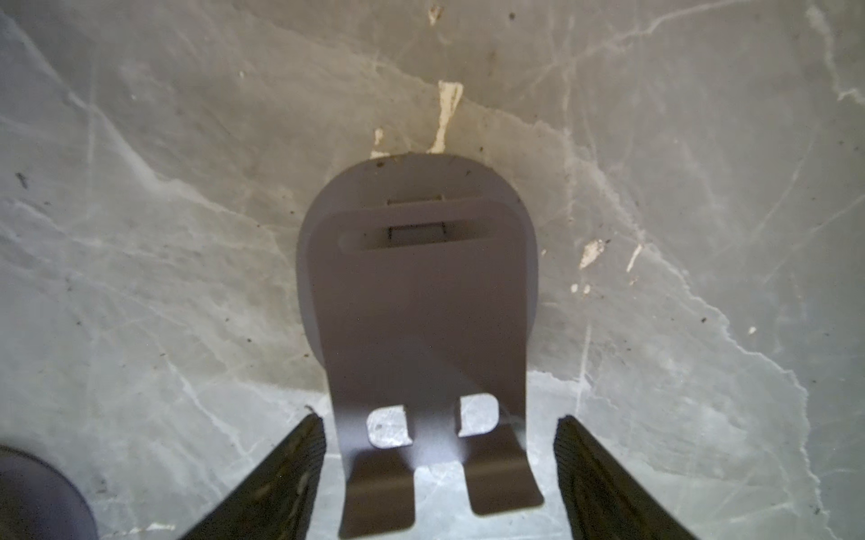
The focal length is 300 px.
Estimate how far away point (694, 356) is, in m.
0.117
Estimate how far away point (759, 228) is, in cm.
11.0
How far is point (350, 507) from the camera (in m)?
0.085
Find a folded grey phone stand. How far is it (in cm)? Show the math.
Pixel: (417, 299)
Edge pixels: (398, 155), (449, 461)
Span in pixels = √((449 − 398)² + (461 − 155)²) = 310 px
Real span ≈ 9.1 cm
Distance = focal length × real span / span in pixels = 300 × 9.1 / 310 = 8.8 cm
